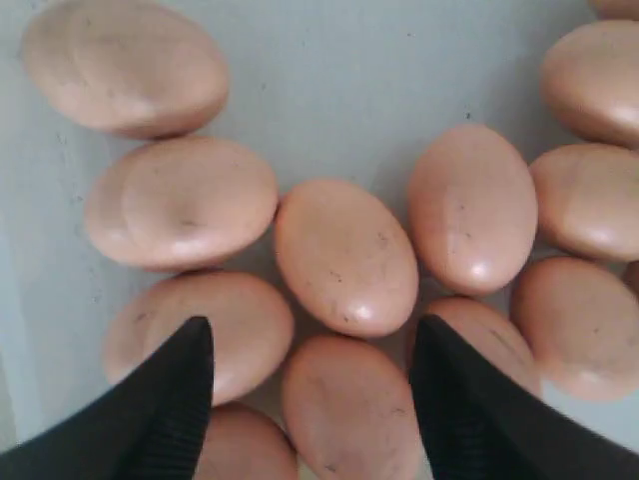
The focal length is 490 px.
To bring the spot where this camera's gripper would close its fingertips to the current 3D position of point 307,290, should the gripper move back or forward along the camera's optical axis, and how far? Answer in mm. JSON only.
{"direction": "forward", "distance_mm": 33}

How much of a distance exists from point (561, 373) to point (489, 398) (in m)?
0.098

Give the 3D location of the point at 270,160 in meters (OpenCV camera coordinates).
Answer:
(-0.019, -0.022, 0.190)

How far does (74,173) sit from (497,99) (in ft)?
0.549

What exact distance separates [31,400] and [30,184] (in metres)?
0.075

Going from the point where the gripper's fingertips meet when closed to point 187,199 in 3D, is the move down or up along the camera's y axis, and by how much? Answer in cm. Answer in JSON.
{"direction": "up", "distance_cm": 3.7}

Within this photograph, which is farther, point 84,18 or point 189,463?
point 84,18

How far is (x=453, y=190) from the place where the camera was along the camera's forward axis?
15.5 cm

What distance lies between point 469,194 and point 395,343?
5.8 centimetres

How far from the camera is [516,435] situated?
2.82 inches

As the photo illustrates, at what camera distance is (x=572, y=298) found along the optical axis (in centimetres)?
16.3

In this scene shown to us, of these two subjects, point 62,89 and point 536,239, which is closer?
point 62,89

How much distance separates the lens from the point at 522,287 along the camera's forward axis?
0.172 meters

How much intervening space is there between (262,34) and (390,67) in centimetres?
5.3

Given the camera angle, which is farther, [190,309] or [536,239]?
[536,239]

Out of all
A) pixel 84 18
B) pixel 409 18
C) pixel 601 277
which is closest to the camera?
pixel 84 18

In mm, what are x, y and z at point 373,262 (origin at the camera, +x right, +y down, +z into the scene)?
(17, 14, 151)

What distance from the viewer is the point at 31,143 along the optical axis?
0.173 metres

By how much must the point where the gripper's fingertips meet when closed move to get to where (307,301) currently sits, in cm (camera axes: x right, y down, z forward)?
(-0.3, -0.6, 3.5)

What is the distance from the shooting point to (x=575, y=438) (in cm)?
7.1

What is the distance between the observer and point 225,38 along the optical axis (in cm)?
18.8

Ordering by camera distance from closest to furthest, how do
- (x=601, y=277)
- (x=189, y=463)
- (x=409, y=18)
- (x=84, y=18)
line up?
(x=189, y=463), (x=84, y=18), (x=601, y=277), (x=409, y=18)

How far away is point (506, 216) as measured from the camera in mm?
157

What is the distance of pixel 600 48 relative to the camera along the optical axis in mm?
165

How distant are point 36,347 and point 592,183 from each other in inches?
7.76

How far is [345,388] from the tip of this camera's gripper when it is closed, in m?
0.037

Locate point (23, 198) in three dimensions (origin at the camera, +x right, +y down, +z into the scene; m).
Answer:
(-0.103, -0.007, 0.173)
